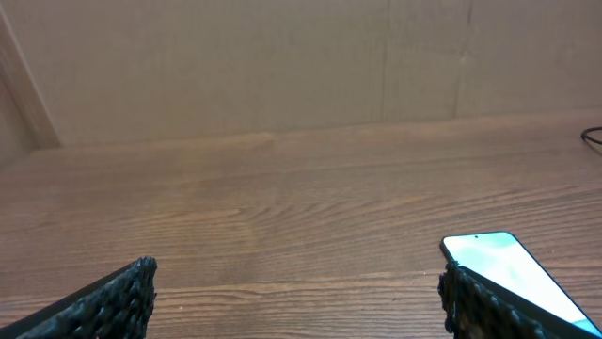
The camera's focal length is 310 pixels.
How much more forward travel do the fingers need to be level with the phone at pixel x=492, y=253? About 16.1 cm
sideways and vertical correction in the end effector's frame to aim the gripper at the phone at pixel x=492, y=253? Right 18.7 cm / down 13.2 cm
